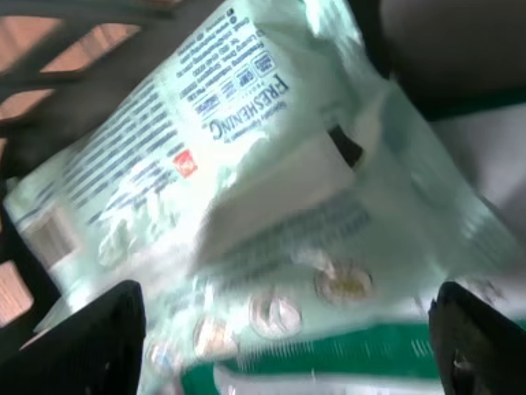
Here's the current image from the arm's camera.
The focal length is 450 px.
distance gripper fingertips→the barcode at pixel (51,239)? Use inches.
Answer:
The gap is 2.8in.
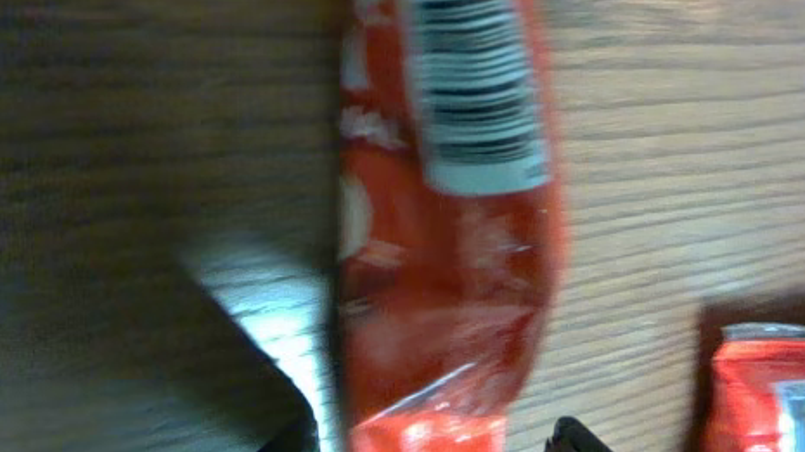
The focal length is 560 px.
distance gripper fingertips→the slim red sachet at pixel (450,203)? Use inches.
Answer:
The gap is 1.9in.
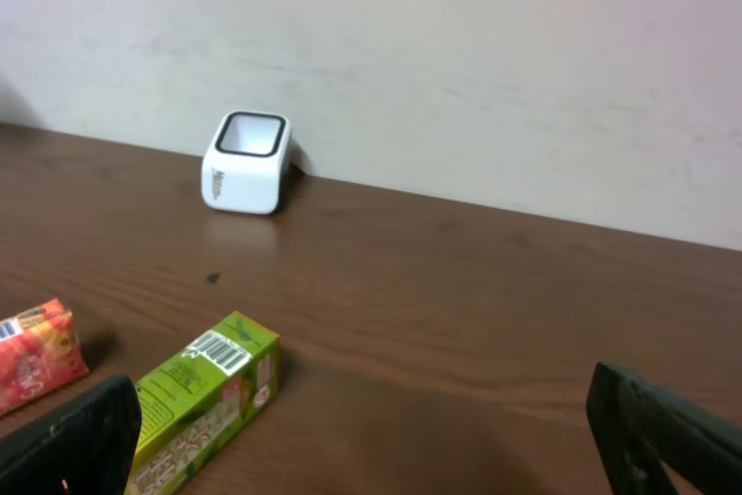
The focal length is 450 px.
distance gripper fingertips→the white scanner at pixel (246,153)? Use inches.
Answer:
The gap is 16.9in.
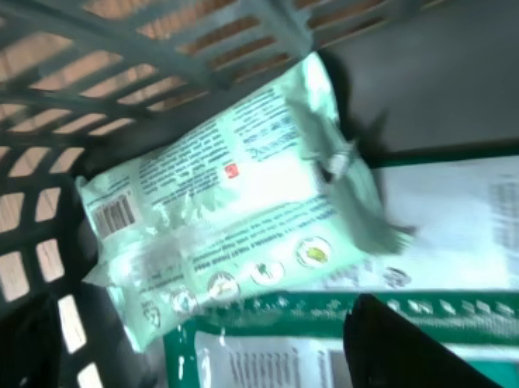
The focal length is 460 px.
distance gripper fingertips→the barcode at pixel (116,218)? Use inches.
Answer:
The gap is 4.1in.
